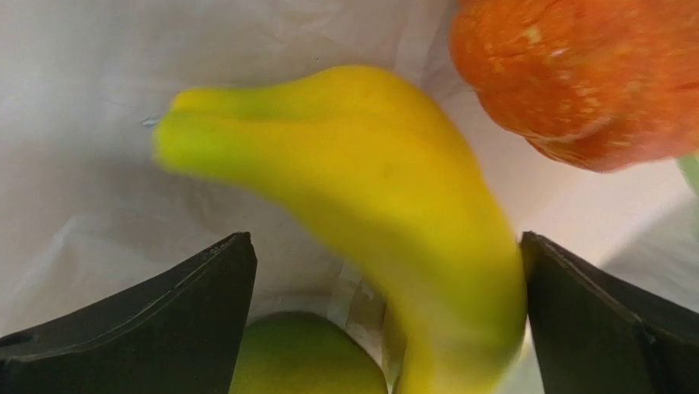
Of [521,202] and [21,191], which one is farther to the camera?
[521,202]

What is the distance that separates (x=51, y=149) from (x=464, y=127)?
0.122 m

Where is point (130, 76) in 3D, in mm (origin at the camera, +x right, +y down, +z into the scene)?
(-53, -29, 123)

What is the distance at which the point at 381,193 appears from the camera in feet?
0.389

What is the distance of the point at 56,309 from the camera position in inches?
6.14

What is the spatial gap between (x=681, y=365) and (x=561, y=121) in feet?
0.226

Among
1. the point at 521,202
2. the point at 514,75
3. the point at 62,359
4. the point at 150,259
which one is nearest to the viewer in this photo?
the point at 62,359

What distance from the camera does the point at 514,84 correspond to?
119 millimetres

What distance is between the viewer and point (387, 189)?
119 mm

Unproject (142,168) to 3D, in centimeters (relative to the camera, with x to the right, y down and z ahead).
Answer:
(-5.6, -0.8, 13.9)

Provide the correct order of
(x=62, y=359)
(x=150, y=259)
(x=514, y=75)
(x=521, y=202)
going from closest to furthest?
(x=62, y=359), (x=514, y=75), (x=150, y=259), (x=521, y=202)

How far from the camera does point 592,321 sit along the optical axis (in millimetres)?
93

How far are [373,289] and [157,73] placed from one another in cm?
11.4

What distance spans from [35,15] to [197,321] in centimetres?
7.4

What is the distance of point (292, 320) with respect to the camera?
0.180 m

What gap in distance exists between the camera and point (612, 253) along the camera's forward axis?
0.261 metres

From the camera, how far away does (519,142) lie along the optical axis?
18.5 centimetres

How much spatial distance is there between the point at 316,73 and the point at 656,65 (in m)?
0.087

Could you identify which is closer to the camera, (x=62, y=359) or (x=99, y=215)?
(x=62, y=359)

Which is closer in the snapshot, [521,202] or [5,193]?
[5,193]

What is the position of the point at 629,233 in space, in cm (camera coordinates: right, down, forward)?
(15.1, 2.0, 25.6)

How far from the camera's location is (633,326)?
7.7 centimetres

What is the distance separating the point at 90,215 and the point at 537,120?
0.402 ft
